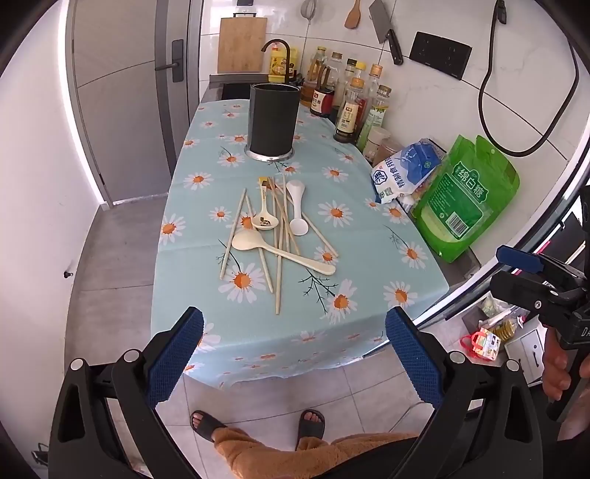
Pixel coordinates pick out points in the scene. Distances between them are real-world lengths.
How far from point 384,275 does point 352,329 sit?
97 millimetres

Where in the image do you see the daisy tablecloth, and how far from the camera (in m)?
(206,265), 0.300 m

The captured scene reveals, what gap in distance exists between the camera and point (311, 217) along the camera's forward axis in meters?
0.390

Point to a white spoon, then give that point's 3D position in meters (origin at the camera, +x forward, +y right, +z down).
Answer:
(297, 212), at (0.378, 0.001, -0.057)

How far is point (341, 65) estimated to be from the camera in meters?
0.589

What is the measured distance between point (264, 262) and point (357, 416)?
1.069 metres

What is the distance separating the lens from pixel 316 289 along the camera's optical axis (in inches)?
11.96

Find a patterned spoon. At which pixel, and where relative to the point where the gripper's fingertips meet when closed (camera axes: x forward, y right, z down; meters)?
(264, 217), offset (0.237, -0.051, -0.082)

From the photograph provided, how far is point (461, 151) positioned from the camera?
30.7cm

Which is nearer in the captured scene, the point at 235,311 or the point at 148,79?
the point at 235,311

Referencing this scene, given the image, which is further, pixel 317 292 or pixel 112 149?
pixel 112 149

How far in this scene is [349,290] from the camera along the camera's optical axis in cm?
31.0

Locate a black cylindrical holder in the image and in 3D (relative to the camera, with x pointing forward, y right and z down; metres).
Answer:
[273,119], at (0.411, -0.046, -0.257)

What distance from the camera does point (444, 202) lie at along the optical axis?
13.95 inches

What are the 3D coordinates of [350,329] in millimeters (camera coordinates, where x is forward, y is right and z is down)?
(301, 76, 117)

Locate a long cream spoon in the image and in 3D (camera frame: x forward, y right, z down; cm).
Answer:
[280, 252], at (32.2, -2.3, 0.9)

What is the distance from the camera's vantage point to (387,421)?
86.8 cm

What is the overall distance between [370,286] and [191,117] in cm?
144.2

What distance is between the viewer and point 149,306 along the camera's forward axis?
1066 millimetres

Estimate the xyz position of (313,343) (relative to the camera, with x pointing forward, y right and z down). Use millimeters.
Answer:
(301, 24, 137)

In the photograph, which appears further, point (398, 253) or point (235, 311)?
point (398, 253)

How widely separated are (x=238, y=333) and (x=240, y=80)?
1.310 metres

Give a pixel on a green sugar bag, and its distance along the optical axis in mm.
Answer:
[466,199], 315 mm
